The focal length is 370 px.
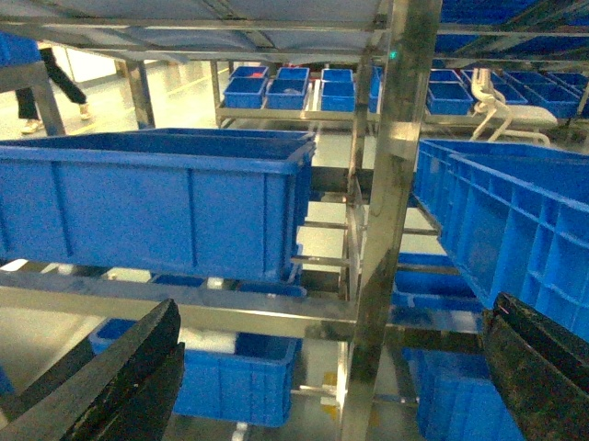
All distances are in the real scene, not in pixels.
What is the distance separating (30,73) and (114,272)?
81.5cm

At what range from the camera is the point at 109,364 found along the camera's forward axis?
73 millimetres

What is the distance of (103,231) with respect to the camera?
1.720 feet

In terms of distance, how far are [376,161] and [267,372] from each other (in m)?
0.520

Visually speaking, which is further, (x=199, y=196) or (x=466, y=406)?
(x=466, y=406)

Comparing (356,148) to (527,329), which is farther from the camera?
(356,148)

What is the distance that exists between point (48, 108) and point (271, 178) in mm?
1003

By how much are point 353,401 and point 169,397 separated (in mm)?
476

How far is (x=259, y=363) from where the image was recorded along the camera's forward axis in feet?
2.365

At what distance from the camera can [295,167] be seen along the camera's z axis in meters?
0.452

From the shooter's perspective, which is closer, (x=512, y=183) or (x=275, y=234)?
(x=512, y=183)

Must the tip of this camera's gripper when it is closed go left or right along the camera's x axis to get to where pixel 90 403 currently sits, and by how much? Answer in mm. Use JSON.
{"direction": "left", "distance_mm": 45}

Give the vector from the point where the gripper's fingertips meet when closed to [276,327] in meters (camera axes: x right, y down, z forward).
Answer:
(-0.041, 0.104, 0.378)

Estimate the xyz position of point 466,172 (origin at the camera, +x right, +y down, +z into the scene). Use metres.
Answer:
(0.259, -0.091, 0.582)

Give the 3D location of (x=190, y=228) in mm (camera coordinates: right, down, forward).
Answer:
(-148, -2, 496)

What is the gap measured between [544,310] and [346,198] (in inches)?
31.73

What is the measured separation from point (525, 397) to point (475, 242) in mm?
488

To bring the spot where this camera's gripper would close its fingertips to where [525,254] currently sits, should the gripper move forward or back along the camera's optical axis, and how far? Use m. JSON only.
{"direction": "forward", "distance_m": 0.289}

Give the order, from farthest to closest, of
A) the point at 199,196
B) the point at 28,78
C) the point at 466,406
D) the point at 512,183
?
the point at 28,78 → the point at 466,406 → the point at 199,196 → the point at 512,183

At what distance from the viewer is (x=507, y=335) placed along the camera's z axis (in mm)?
92

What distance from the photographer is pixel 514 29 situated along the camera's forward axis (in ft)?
1.934

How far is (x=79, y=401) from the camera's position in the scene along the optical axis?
0.212 feet

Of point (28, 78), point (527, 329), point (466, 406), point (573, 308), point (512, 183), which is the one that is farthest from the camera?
point (28, 78)

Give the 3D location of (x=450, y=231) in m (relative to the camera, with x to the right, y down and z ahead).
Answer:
(0.251, 0.003, 0.626)

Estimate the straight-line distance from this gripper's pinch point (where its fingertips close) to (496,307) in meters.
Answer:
0.043

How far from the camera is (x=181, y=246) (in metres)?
0.512

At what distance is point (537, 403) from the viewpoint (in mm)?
83
